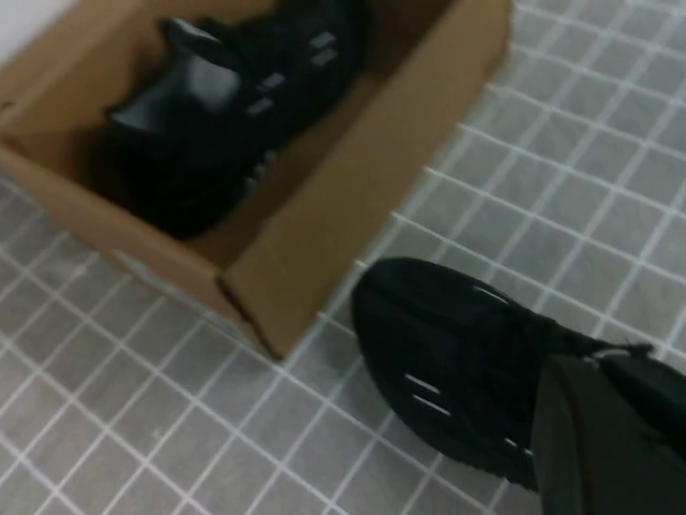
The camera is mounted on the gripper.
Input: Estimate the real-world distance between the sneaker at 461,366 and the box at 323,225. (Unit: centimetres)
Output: 11.8
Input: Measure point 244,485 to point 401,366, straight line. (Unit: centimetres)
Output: 12.4
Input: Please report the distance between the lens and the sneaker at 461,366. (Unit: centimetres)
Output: 35.1
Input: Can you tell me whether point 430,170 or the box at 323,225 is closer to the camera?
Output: box at 323,225
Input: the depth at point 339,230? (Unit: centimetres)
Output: 41.7
